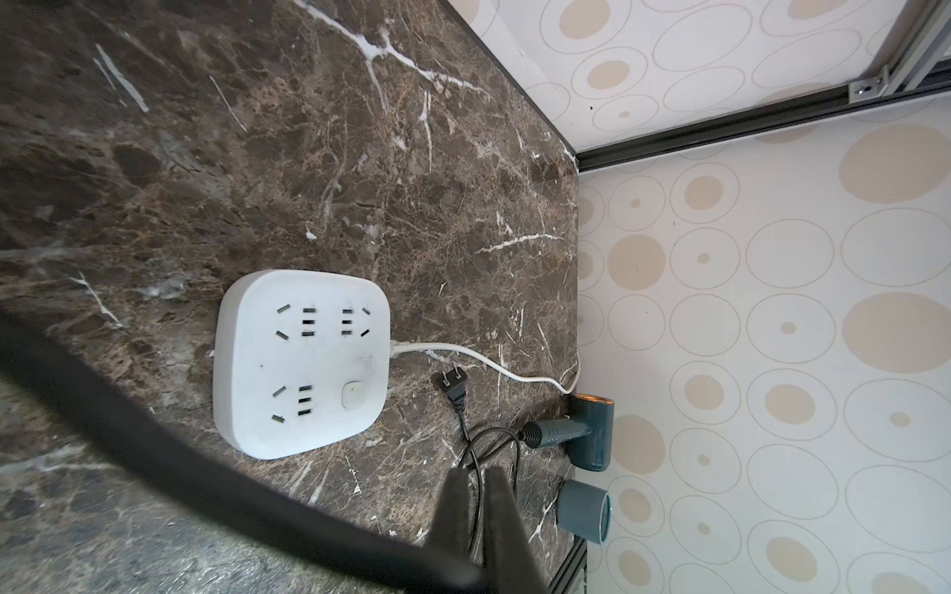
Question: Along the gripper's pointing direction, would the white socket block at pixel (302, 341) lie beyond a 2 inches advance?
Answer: yes

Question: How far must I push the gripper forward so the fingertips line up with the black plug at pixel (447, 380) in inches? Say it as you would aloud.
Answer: eight inches

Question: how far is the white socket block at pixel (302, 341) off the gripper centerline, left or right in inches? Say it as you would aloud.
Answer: left by four inches

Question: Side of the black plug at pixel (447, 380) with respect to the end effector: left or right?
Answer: left

